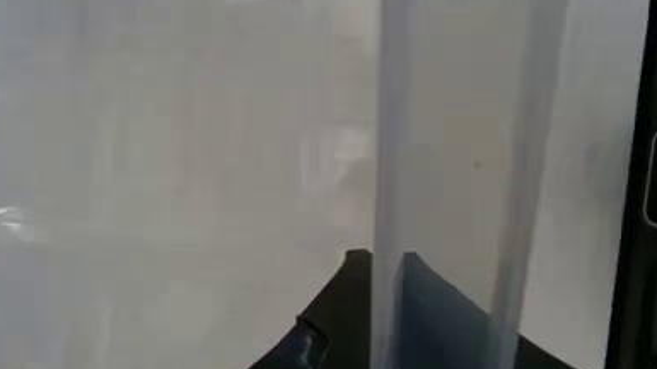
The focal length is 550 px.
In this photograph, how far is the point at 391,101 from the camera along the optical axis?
9.91 inches

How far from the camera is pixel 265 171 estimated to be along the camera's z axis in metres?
0.251

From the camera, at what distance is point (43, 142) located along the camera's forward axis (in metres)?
0.246

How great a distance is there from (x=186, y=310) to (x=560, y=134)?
19.1cm

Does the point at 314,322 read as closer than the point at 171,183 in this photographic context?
Yes

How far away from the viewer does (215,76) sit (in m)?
0.247

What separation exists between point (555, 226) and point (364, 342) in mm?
215

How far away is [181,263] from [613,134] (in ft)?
0.681

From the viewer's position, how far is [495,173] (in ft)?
0.839

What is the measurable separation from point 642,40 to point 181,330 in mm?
250

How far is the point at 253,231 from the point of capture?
0.253m

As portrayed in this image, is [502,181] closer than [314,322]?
No

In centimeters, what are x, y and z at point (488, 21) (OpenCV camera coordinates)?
(7.2, -7.4, 25.1)

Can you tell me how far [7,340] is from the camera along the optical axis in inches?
9.96

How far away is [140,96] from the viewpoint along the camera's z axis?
24.6cm

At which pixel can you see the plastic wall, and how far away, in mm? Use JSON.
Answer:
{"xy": [444, 127], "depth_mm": 253}

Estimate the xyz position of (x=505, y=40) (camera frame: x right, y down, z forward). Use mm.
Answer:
(80, -65, 252)
